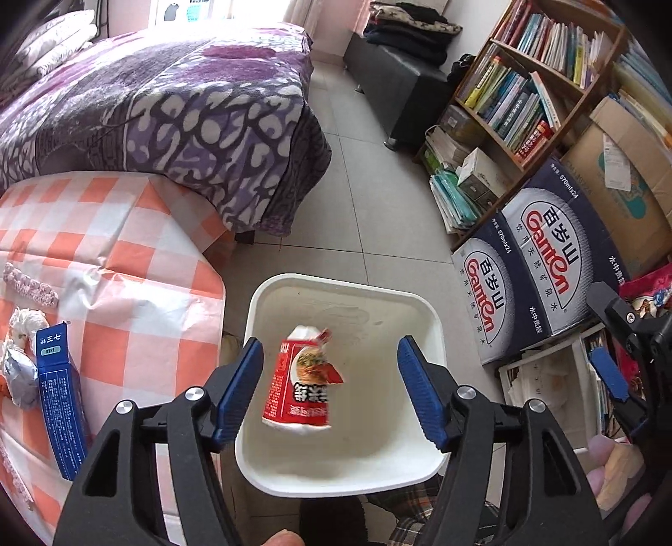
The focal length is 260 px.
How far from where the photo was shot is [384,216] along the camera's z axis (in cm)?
77.6

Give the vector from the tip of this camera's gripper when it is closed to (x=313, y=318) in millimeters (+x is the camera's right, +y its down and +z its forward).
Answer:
(-23, 19, 213)

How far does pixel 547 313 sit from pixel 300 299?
21.83 inches

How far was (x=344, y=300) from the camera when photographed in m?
0.305

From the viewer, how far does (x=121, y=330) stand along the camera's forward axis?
0.188 meters

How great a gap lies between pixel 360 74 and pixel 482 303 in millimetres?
1508

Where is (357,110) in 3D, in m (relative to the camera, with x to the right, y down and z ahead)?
(0.140, -0.896, 1.167)

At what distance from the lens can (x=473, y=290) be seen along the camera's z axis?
671 mm

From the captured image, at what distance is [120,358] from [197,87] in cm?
37.6

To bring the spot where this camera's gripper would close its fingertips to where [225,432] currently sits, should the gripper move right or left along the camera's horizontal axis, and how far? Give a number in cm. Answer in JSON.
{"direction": "left", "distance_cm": 3.2}

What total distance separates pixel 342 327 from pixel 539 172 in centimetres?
60.3

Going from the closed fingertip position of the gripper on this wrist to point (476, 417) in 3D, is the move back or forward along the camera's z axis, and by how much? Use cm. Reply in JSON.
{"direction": "back", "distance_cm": 7.1}

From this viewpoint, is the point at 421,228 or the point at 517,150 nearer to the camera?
the point at 517,150

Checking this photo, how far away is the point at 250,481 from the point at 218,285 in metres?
0.212

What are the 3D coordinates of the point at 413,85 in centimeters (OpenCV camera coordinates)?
(30.3, -70.6, 71.6)

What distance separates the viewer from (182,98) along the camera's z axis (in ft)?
0.872

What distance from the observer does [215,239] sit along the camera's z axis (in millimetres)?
414

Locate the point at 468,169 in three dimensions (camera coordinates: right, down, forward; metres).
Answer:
(0.417, -0.328, 0.654)

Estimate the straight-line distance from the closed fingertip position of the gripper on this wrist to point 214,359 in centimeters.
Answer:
14.3

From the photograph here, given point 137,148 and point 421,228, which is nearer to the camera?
point 137,148

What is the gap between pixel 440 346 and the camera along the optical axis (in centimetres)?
28.5

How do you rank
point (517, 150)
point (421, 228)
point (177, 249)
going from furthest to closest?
1. point (421, 228)
2. point (517, 150)
3. point (177, 249)

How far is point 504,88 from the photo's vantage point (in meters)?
0.533

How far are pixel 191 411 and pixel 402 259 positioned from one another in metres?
0.695

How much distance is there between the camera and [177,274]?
0.839ft

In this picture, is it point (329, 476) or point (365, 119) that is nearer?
point (329, 476)

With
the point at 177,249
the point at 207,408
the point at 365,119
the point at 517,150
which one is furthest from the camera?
the point at 365,119
